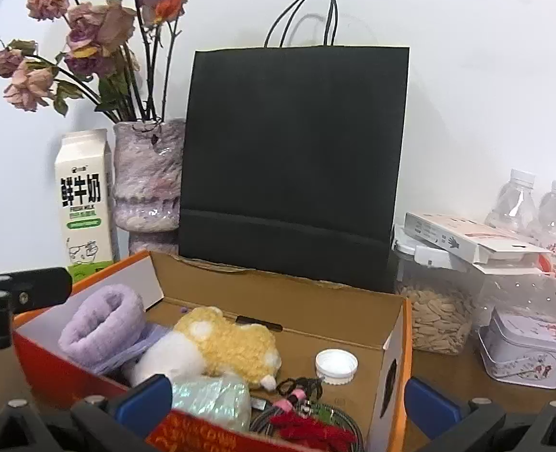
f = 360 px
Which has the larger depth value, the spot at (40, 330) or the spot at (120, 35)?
It's the spot at (120, 35).
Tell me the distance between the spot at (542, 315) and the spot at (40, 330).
Around 56.1 cm, point to point.
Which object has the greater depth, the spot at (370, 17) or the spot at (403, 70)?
Farther: the spot at (370, 17)
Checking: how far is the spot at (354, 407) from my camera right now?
Roughly 27.9 cm.
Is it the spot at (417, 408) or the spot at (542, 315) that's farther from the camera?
The more distant is the spot at (542, 315).
